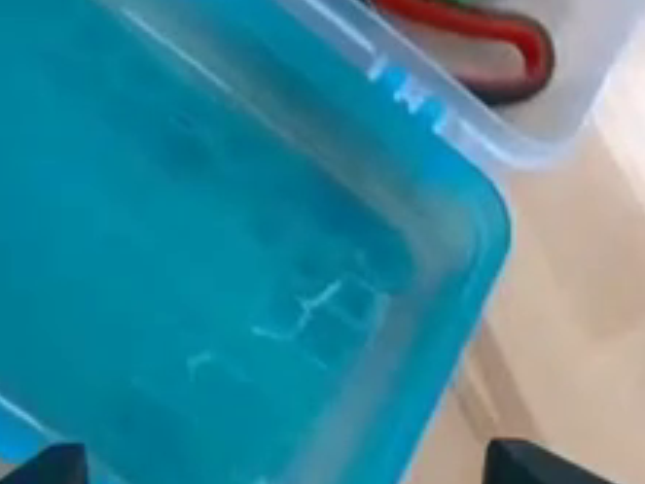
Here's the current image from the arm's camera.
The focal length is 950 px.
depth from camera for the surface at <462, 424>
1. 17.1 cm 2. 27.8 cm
2
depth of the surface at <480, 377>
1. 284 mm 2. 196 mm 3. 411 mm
1
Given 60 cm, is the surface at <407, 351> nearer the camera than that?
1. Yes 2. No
1
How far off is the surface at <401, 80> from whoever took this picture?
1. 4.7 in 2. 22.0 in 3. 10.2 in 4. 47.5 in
3
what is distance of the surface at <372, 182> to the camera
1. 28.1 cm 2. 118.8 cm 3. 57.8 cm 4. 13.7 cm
1
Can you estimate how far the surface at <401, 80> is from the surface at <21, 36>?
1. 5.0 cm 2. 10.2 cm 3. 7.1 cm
2
